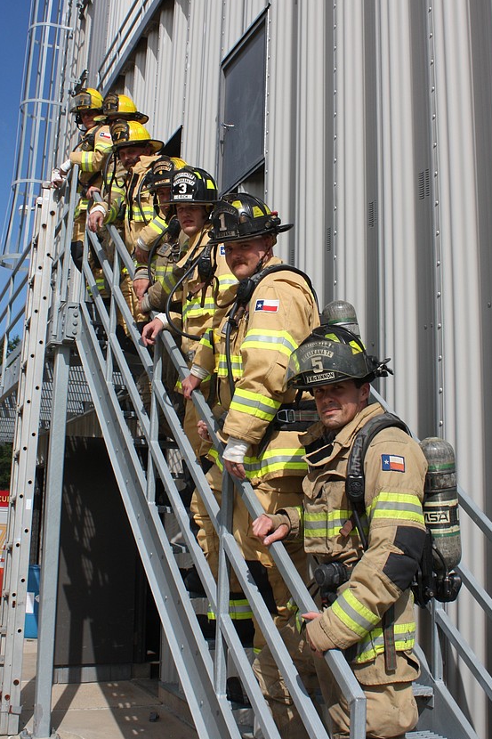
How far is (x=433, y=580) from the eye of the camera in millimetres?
2906

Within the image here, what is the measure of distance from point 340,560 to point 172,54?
8458 mm

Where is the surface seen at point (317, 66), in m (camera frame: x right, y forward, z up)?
(0.55, 6.06, 2.36)

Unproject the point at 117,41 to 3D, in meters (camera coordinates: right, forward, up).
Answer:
(-2.28, 13.81, 5.83)

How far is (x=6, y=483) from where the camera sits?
60824 mm

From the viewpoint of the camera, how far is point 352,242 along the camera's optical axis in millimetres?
5374

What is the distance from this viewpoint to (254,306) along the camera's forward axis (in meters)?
3.53

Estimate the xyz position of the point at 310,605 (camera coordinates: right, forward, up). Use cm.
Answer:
(22, 278, -81)

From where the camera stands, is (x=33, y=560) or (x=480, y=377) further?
(x=33, y=560)

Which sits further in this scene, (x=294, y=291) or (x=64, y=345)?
(x=64, y=345)

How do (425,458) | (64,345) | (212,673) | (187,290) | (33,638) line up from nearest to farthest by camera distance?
(425,458), (212,673), (187,290), (64,345), (33,638)

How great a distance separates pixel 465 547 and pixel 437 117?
95.8 inches

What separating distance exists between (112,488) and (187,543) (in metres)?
6.03

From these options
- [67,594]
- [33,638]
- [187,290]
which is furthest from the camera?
[33,638]

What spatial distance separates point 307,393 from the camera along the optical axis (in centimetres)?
371

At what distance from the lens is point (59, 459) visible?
724 centimetres

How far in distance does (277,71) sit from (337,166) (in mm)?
1631

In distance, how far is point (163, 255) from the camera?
547 cm

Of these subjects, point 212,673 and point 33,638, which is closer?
point 212,673

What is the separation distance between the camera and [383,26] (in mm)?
5131

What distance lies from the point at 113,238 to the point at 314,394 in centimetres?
323

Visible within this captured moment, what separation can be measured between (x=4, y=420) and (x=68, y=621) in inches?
196

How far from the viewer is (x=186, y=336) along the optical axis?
443 cm
